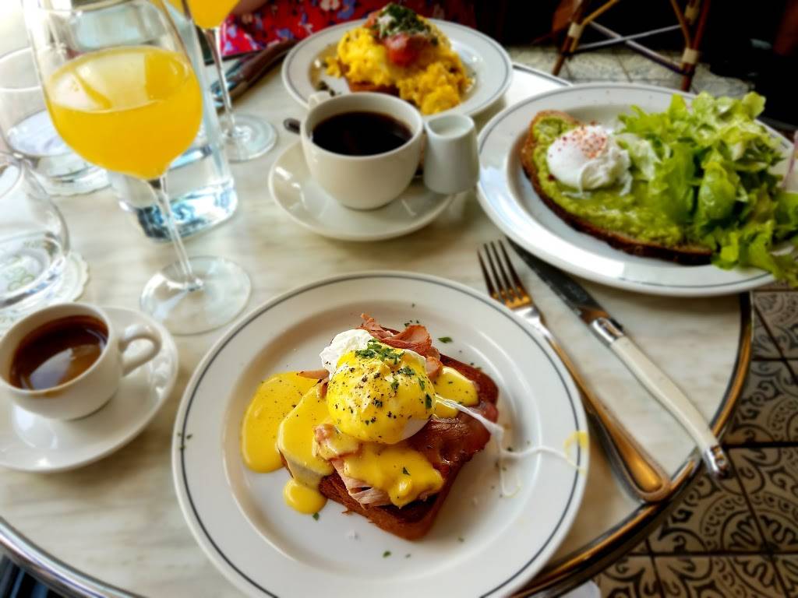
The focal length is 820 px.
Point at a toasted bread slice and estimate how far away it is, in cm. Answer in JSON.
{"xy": [594, 230], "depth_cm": 58.9}
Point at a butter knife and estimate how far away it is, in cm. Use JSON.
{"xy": [633, 360], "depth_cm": 49.1}
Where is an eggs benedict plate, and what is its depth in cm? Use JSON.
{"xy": [402, 64], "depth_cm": 77.4}
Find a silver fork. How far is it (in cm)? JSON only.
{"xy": [603, 418], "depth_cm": 46.0}
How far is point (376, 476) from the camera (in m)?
0.42
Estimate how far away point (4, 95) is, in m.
0.61
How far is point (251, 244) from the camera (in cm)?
59.5
